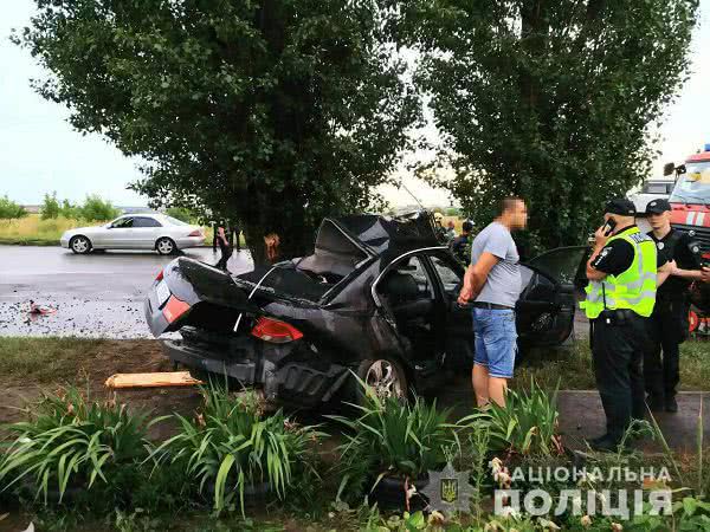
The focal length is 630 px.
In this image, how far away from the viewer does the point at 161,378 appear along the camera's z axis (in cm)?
585

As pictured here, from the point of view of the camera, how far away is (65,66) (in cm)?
731

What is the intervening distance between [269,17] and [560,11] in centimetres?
433

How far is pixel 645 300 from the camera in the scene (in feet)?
13.8

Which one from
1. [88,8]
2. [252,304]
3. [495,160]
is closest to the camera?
[252,304]

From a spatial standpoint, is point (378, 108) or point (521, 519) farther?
point (378, 108)

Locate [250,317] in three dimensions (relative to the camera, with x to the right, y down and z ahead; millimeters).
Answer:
(-713, 350, 4258)

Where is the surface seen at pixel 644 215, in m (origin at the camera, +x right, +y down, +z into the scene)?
(2.68, -0.47, 5.80)

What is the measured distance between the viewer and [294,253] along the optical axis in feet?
26.3

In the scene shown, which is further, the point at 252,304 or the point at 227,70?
the point at 227,70

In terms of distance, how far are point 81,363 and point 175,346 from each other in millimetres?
2449

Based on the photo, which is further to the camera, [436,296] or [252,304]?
[436,296]

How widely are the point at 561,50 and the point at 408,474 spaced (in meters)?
7.23

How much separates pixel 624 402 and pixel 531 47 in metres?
6.18

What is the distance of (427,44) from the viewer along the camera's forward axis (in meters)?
8.01

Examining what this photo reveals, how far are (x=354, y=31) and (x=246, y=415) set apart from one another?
4.56m

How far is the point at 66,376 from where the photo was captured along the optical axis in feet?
19.8

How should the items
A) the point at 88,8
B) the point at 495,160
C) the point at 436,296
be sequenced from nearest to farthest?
the point at 436,296 < the point at 88,8 < the point at 495,160

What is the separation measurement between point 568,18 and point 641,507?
24.9 ft

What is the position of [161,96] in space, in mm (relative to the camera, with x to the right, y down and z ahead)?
(-1861, -1633, 6016)

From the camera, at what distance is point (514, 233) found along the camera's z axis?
9375mm

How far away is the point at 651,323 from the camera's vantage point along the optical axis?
5.43 metres

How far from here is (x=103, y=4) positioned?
722cm
